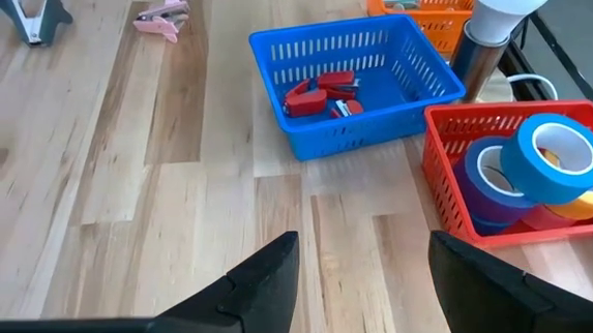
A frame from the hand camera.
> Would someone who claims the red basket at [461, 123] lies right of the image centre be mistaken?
no
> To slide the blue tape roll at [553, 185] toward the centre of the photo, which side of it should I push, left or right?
right
